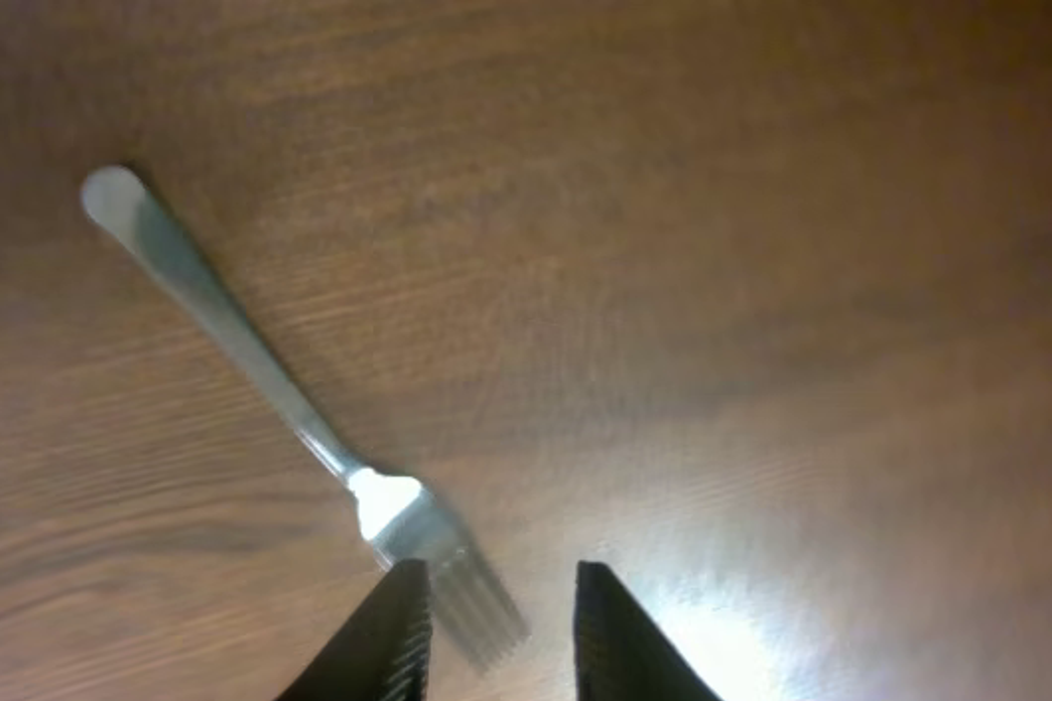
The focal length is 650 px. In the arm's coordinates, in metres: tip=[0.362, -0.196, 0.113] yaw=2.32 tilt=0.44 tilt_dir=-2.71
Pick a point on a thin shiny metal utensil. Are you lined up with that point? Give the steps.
Thin shiny metal utensil: pixel (409, 527)
Where the gripper would land: (444, 456)
Error right in the image ≈ -0.012 m
Error up in the image ≈ -0.023 m
Image right, in the arm's axes = (cos(yaw), sin(yaw)) = (cos(2.32), sin(2.32)) = (-0.681, 0.732)
Image up, in the arm's axes = (-sin(yaw), cos(yaw)) = (-0.732, -0.681)
Move = error right × image right + error up × image up = -0.012 × (-0.681, 0.732) + (-0.023) × (-0.732, -0.681) = (0.025, 0.007) m
New position = tip + move = (0.362, -0.196) + (0.025, 0.007) = (0.387, -0.189) m
Length of the move = √(0.025² + 0.007²) = 0.026 m
Lined up (within 0.02 m)? 0.026 ≥ 0.02, so no
